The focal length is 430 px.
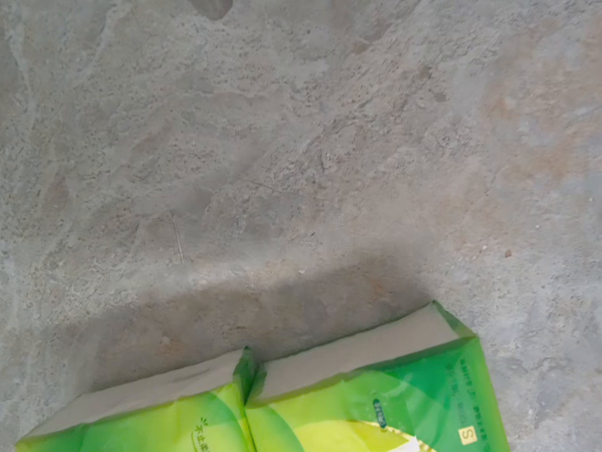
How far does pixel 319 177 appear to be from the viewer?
0.720ft

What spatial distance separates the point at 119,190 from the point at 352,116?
125 mm

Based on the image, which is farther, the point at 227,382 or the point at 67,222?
the point at 67,222

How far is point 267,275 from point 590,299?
0.163 meters

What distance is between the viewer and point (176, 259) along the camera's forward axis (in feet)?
0.731

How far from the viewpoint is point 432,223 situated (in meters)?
0.217

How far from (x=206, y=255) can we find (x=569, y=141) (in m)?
0.188

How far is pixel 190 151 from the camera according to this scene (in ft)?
0.730

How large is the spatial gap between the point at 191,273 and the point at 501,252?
0.159m

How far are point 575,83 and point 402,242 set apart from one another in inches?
4.25

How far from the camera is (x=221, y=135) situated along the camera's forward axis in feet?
0.728

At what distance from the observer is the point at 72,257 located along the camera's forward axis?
22.5 cm

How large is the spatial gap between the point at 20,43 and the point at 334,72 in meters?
0.160

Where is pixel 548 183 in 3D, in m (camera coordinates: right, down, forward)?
(0.122, -0.018, 0.214)

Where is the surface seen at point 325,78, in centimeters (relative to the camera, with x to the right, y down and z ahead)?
(1.2, -6.7, 21.9)

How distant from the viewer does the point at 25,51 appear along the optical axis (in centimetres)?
22.6

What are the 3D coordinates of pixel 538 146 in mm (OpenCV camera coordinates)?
(116, -35, 214)

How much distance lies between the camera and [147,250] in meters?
0.224

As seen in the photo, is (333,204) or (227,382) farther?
(333,204)

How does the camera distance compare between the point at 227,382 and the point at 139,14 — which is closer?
the point at 227,382

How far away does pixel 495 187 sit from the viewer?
0.707 feet
